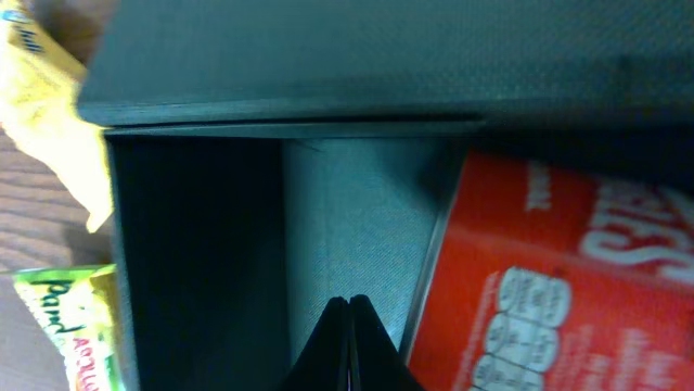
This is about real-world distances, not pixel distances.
Kindly provide the distance between the point at (194, 101) and the point at (91, 85). Roughly is fine. Spell it out. -> Three centimetres.
What distance is there between the point at (547, 144) and the point at (513, 286)? Roughly is fine. Spell it out. -> Six centimetres.
which is deeper the point at (513, 286) or the point at (31, 101) -> The point at (31, 101).
How far from the point at (52, 185) is the point at (73, 216)? Roughly is fine. Spell it out. -> Two centimetres.
From the camera, how far is the point at (52, 185)? Roughly is fine. Spell it out. -> Twenty centimetres.
Is the point at (73, 216) further back in the scene than the point at (547, 144)? Yes or no? -> Yes.
How much distance separates the camera from the point at (91, 85)? Roughly is fine. Spell it out. -> Seven centimetres.
camera to the point at (194, 101) distance pls
Roughly is fine. Spell it out. -> Six centimetres.
